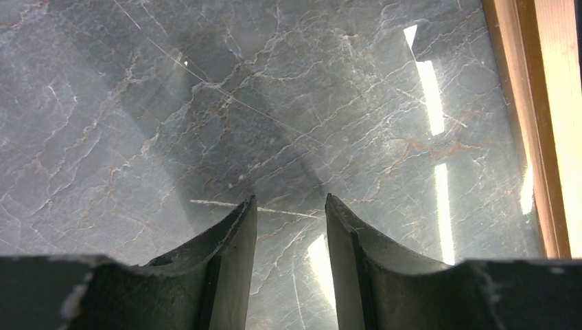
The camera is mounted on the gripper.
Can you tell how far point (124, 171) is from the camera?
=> Approx. 13.4 centimetres.
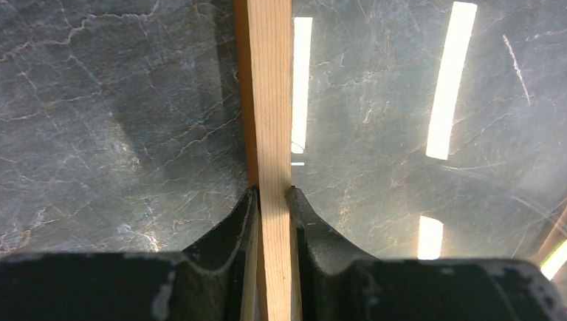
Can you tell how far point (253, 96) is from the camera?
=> Approx. 11.8 centimetres.
